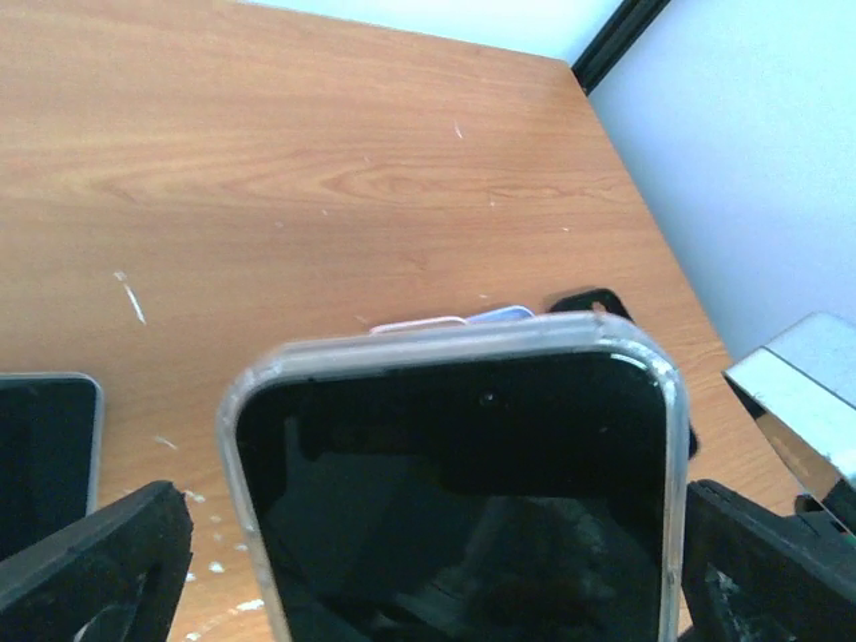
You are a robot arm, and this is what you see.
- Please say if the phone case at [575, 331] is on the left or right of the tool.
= right
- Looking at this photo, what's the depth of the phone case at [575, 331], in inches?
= 3.1
